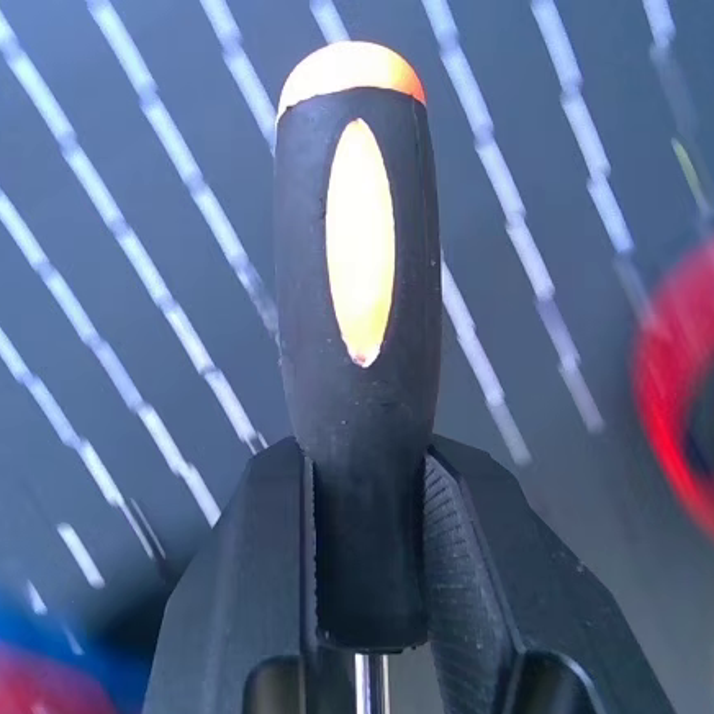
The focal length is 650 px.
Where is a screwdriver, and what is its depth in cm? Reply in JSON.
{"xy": [357, 326], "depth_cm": 7.9}
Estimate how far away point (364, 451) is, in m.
0.081
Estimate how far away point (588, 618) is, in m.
0.060
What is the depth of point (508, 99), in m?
0.140
